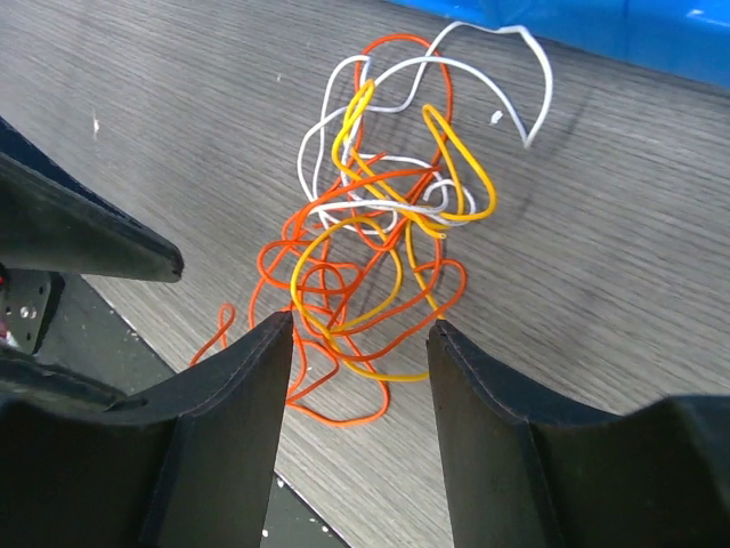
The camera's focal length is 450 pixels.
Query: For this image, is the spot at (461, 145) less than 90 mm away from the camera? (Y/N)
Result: N
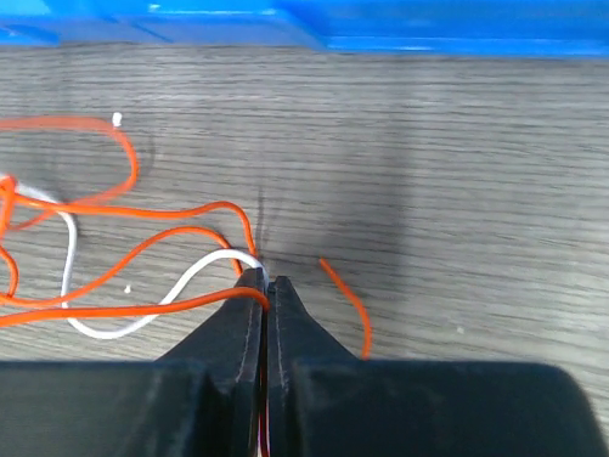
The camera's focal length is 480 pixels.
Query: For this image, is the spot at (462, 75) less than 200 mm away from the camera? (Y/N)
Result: Y
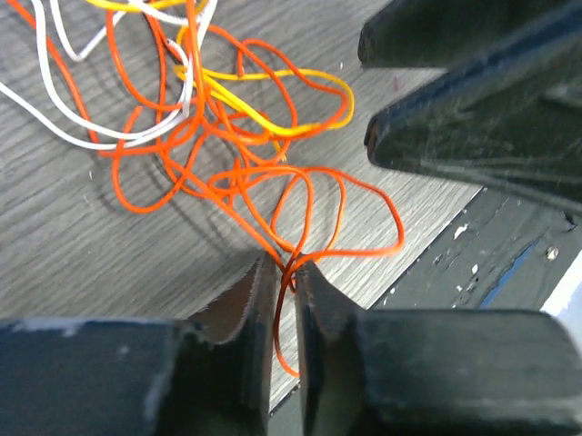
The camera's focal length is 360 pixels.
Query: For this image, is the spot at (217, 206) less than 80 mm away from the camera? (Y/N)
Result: N
